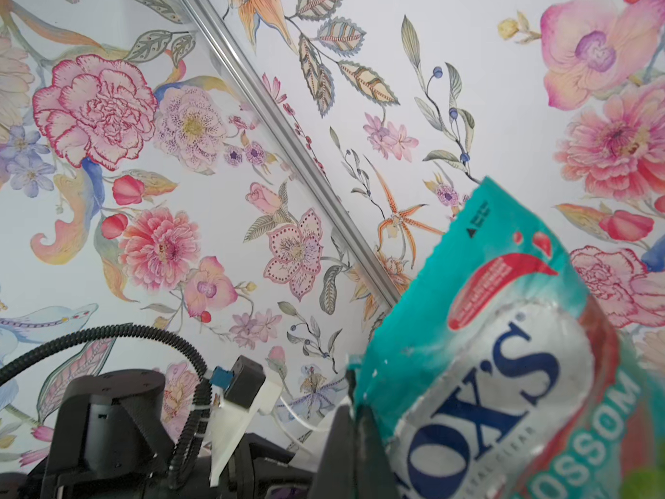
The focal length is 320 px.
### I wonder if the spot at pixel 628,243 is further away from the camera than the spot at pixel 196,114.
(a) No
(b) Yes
a

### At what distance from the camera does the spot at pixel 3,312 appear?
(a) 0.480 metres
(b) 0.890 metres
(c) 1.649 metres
a

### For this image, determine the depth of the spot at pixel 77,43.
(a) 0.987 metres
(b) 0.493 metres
b

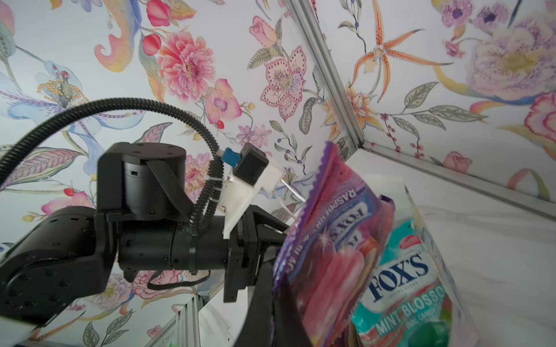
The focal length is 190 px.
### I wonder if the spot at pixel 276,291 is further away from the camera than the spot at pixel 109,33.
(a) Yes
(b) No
b

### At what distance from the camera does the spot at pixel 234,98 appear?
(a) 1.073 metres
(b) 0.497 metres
b

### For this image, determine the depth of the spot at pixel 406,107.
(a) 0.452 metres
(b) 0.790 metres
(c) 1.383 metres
a

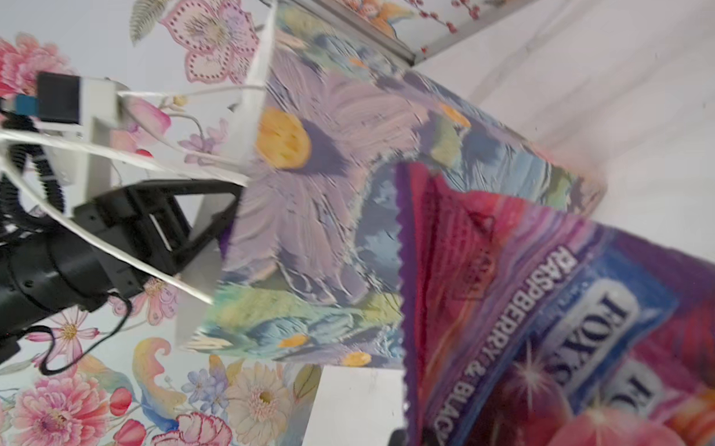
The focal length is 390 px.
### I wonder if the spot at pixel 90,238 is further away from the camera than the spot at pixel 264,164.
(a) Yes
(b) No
a

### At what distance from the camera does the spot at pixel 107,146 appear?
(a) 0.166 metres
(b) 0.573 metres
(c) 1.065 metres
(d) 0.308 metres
d

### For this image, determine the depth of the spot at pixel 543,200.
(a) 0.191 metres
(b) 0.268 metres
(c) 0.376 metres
b

